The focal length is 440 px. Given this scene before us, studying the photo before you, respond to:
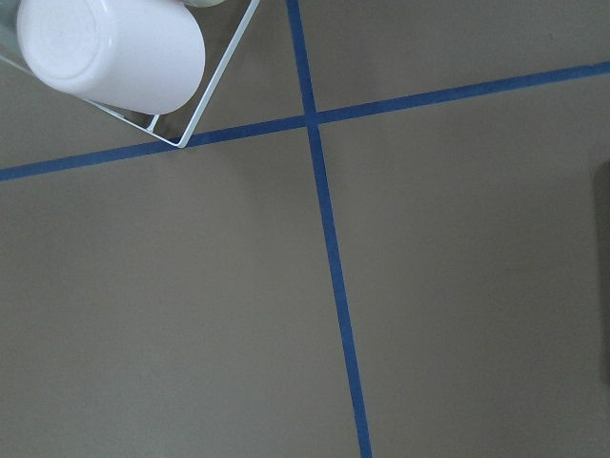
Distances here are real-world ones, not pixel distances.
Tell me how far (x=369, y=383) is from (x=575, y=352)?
0.18 m

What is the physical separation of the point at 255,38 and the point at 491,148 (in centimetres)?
21.6

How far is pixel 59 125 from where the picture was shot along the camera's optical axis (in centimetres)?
37.5

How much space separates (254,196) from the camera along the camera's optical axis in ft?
1.23

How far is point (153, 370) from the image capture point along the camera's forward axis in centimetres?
38.6

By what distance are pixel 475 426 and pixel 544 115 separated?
270mm

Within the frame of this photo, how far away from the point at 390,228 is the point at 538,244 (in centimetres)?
12.6

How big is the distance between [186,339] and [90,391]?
0.322ft

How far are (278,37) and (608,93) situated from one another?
0.28m

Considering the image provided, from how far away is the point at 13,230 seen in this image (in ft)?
1.25

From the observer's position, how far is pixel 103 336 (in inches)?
15.15

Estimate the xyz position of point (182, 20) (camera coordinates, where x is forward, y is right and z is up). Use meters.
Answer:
(0.264, -0.073, 0.126)

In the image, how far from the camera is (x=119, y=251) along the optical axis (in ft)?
1.25

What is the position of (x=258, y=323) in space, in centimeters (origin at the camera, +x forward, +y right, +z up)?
(38.2, -4.0, -7.9)

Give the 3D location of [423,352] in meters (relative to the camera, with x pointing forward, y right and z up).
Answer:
(0.380, 0.101, -0.104)

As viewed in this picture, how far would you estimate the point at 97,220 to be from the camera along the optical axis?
379 mm

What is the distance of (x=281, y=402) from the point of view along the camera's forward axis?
38.5 cm

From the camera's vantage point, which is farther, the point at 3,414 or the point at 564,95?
the point at 3,414

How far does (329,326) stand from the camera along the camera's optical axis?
0.38 m
